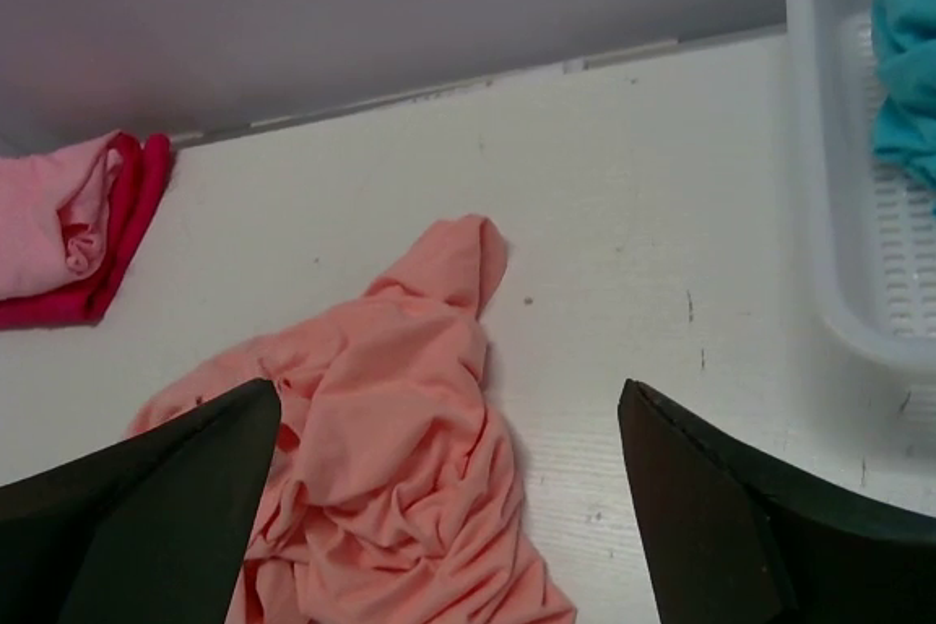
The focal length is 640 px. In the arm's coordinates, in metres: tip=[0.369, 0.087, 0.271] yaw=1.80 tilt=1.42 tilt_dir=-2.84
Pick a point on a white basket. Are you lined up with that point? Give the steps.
White basket: pixel (905, 286)
Spot straight below the gripper: (641, 565)
Offset right in the picture: about 0.168 m
Offset up in the picture: about 0.140 m
Picture right, in the arm's axes = (cos(yaw), sin(yaw)) = (cos(1.80), sin(1.80)) = (-0.227, 0.974)
Picture up, in the arm's axes = (-sin(yaw), cos(yaw)) = (-0.974, -0.227)
Move = offset right * picture right + offset up * picture up = 0.168 * (-0.227, 0.974) + 0.140 * (-0.974, -0.227) = (-0.174, 0.132) m
New position = tip + move = (0.369, 0.087) + (-0.174, 0.132) = (0.195, 0.219) m
Distance to move = sqrt((-0.174)^2 + 0.132^2) = 0.218 m
Lined up (within 0.02 m)? 0.218 >= 0.02, so no
